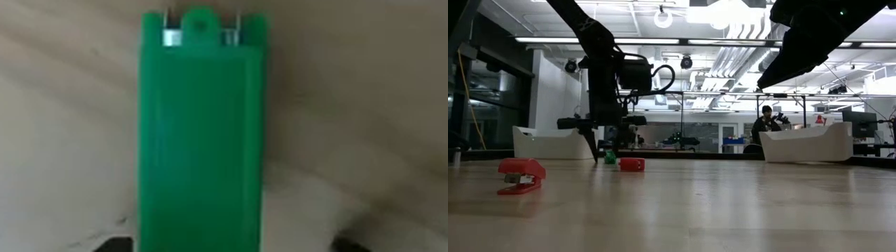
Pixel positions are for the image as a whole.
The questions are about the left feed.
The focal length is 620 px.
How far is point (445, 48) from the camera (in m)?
0.089
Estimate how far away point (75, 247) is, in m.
0.113
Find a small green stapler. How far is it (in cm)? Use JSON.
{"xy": [201, 140], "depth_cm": 8.4}
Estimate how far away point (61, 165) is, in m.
0.105
